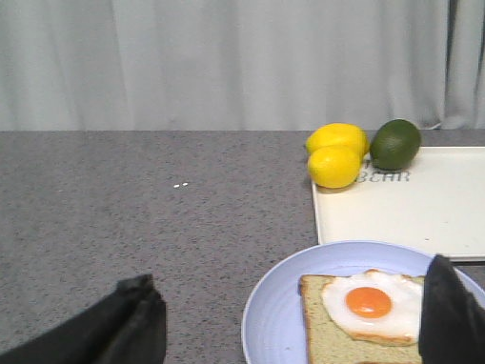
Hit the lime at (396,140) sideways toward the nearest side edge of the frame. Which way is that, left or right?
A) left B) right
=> B) right
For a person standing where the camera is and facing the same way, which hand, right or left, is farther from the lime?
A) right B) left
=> B) left
